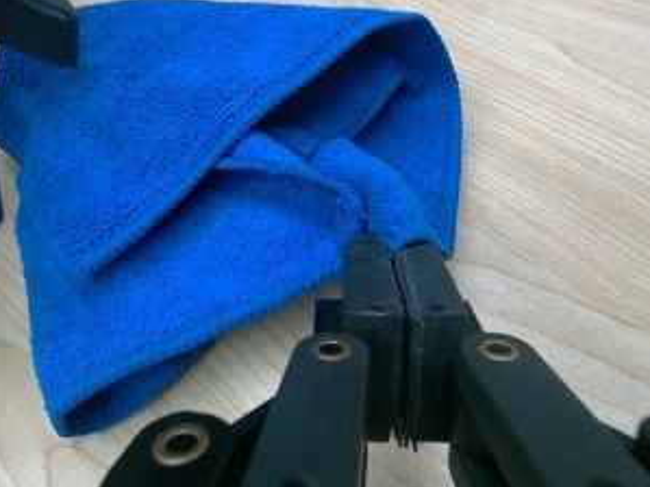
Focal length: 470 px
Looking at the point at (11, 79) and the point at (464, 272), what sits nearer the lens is the point at (464, 272).
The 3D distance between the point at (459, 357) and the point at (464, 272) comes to 7.9 centimetres.
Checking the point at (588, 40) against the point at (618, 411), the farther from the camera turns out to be the point at (588, 40).
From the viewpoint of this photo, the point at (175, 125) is 14.6 centimetres away.
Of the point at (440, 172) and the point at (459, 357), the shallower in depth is the point at (459, 357).
